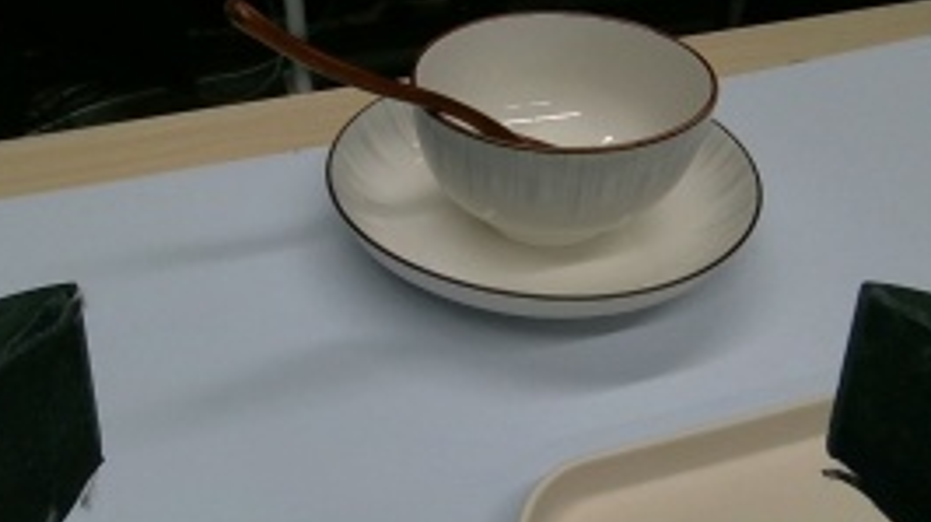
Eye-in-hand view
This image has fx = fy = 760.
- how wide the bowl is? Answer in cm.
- ~10.0 cm
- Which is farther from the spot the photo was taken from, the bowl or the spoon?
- the bowl
